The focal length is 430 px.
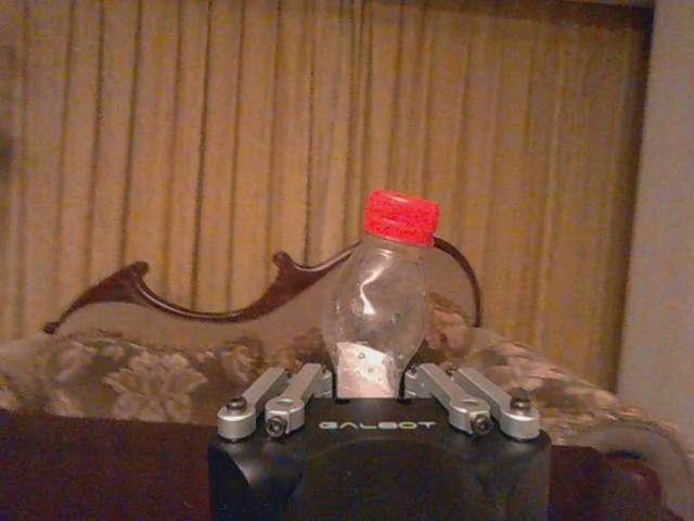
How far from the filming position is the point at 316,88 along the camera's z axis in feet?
7.052

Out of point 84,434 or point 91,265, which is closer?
point 84,434

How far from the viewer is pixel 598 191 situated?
2247mm

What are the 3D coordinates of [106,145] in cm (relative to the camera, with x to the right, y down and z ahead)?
(-118.6, -59.1, 211.9)

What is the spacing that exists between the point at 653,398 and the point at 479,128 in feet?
4.777

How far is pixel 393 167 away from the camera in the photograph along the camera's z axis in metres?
2.195

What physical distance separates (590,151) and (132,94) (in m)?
2.385

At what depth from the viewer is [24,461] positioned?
1.318 ft

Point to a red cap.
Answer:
[401, 217]

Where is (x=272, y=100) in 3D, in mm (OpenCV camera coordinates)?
(-352, -826, 2143)

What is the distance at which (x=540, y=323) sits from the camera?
2.259m

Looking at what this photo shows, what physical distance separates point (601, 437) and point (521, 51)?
6.730ft

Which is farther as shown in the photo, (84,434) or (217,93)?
(217,93)

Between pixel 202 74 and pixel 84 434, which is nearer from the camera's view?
pixel 84 434

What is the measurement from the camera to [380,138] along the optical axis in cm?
218.1

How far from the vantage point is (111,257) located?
2169 millimetres

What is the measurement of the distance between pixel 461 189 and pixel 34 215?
2.191 metres

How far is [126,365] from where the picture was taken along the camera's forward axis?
1.387 m

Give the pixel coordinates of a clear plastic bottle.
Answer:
(375, 305)
